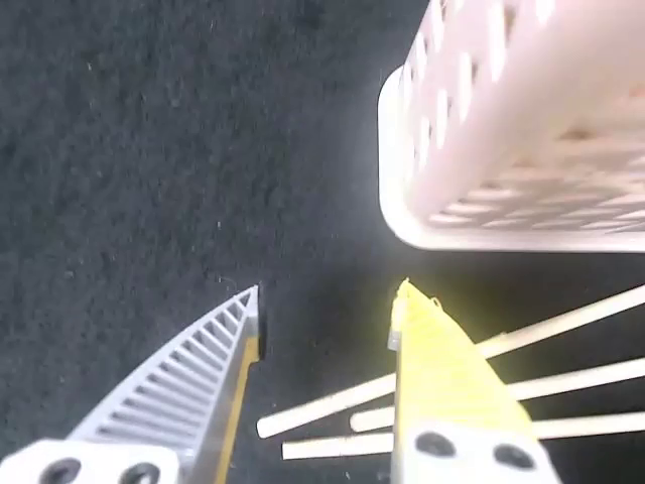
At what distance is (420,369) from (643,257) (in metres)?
0.131

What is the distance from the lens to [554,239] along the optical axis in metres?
0.169

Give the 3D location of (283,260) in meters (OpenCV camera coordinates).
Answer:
(-0.010, 0.009, 0.167)

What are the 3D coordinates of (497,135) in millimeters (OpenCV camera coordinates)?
(37, -20, 92)

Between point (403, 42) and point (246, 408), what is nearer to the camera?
point (246, 408)

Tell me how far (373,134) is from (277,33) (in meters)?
0.057

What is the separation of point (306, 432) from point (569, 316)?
0.339 feet

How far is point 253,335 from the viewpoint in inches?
4.53

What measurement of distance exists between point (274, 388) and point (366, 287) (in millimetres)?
48

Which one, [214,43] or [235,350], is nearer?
[235,350]

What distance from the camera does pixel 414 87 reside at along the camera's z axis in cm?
14.3

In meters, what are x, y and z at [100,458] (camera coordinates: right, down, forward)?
(-0.032, 0.034, 0.069)

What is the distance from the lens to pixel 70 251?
0.165 metres

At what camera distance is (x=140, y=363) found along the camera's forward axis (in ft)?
0.522

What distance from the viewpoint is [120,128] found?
0.176m

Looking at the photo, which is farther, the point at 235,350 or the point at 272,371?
the point at 272,371

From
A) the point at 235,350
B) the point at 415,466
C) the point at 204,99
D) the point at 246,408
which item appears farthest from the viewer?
the point at 204,99

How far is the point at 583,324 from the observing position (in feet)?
0.550

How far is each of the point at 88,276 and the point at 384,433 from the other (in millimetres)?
117

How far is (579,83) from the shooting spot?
0.071 metres

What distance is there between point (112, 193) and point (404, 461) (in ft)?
0.464

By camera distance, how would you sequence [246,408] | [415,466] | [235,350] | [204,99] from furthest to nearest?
[204,99] → [246,408] → [235,350] → [415,466]

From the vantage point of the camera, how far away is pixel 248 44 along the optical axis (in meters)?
0.184
